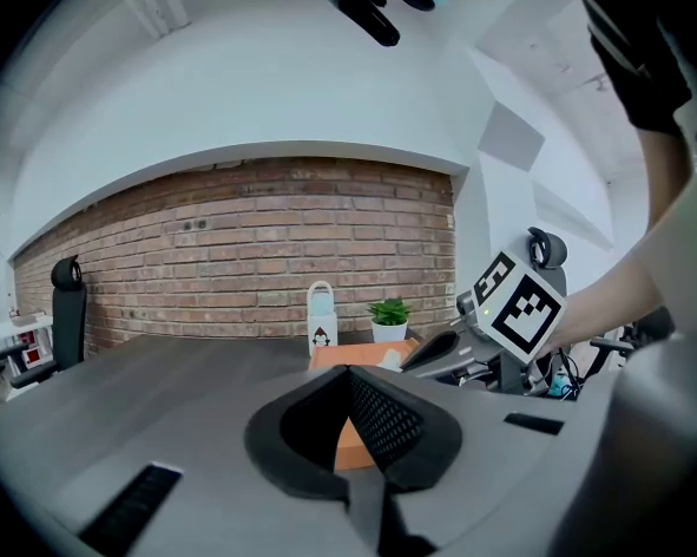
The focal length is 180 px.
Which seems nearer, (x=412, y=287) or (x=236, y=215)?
(x=236, y=215)

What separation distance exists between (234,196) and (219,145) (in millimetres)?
196

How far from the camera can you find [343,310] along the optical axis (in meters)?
0.686

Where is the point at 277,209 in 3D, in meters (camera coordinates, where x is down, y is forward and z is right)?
(-0.259, 0.622, -0.266)

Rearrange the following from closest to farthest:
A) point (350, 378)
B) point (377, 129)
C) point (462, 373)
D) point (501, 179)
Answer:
1. point (350, 378)
2. point (462, 373)
3. point (377, 129)
4. point (501, 179)

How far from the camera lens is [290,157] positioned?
0.612 m

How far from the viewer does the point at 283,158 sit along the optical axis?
23.93 inches

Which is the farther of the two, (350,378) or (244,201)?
(244,201)

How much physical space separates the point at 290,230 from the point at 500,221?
83.4cm

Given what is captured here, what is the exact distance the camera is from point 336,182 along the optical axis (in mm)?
651

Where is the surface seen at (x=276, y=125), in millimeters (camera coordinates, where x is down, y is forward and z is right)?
(-510, 465, -243)

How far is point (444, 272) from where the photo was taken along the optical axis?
75.3 cm

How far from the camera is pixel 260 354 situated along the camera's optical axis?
1.673ft

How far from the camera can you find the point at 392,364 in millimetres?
224

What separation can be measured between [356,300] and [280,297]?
29.2 cm

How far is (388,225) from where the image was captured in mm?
696

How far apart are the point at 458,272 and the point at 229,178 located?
1.063 m

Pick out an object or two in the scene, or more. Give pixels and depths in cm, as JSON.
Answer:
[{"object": "box", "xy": [352, 356], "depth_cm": 36.8}]
